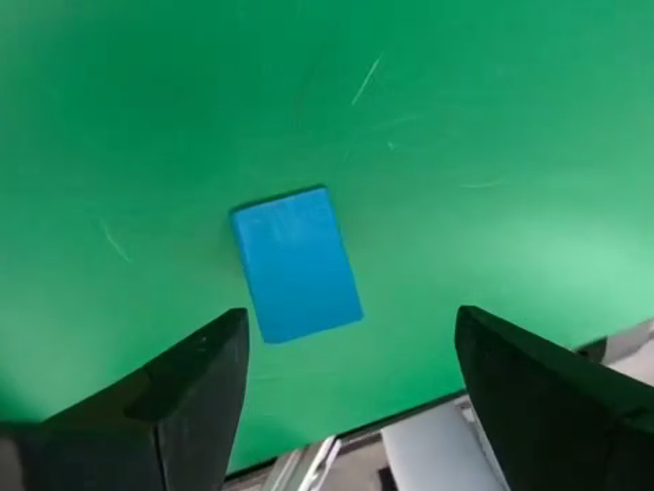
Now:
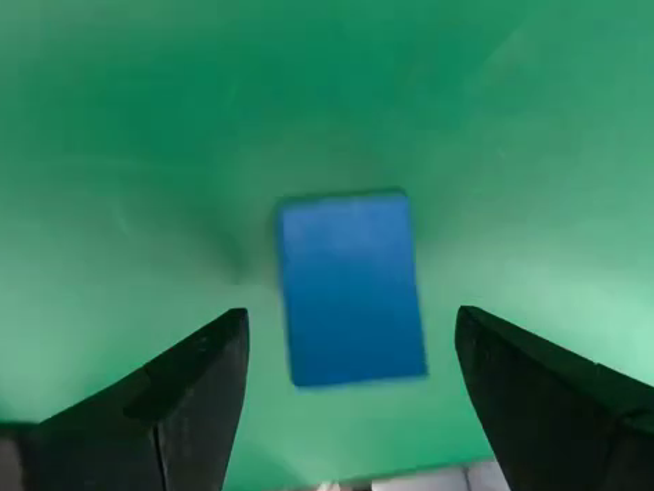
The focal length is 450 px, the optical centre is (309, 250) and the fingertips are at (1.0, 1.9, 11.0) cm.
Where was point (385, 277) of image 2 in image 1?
[322, 254]
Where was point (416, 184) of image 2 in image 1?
[335, 180]
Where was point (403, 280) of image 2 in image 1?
[336, 253]
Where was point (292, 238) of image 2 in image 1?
[246, 234]
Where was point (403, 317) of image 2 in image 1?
[341, 282]
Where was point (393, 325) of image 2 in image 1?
[334, 289]
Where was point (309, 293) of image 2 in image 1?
[266, 275]
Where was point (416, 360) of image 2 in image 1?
[355, 310]
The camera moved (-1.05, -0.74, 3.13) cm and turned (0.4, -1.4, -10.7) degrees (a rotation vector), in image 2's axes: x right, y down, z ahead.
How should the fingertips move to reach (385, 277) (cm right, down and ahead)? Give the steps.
Match in image 1: (322, 254)
Lens distortion: small
Without the rotation = (322, 254) rotated by (-0.4, 1.4, 10.7) degrees = (332, 261)
Disparity in x = 332 - 385 = -53 px
Pixels from centre = 332 - 309 = 23 px
Depth = (focal length · move right - pixels from centre · move ahead) / disparity = (450 · (-1.05) - 23 · 3.13) / (-53) = (-472.5 - 71.99) / (-53) = -544.49 / (-53) = 10.3 cm
Right of the camera = (x - centre x) · depth / focal length = (385 - 309) · 10.3 / 450 = 1.7 cm
Down from the camera = (y - centre y) · depth / focal length = (277 - 250) · 10.3 / 450 = 0.6 cm
Offset = (right, down, depth) - fingertips = (1.7, 0.6, 10.3) - (1.0, 1.9, 11.0) = (0.7, -1.3, -0.7) cm
Would the fingertips close on that exact spot? maybe
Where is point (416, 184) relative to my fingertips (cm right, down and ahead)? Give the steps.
Match in image 1: (335, 180)
Lens distortion: small
Without the rotation = (335, 180) rotated by (-0.4, 1.4, 10.7) degrees = (358, 190)
Disparity in x = 358 - 416 = -58 px
Pixels from centre = 358 - 309 = 49 px
Depth = (focal length · move right - pixels from centre · move ahead) / disparity = (450 · (-1.05) - 49 · 3.13) / (-58) = (-472.5 - 153.37) / (-58) = -625.87 / (-58) = 10.8 cm
Right of the camera = (x - centre x) · depth / focal length = (416 - 309) · 10.8 / 450 = 2.6 cm
Down from the camera = (y - centre y) · depth / focal length = (184 - 250) · 10.8 / 450 = -1.6 cm
Offset = (right, down, depth) - fingertips = (2.6, -1.6, 10.8) - (1.0, 1.9, 11.0) = (1.6, -3.5, -0.2) cm
Would the fingertips close on that exact spot? no
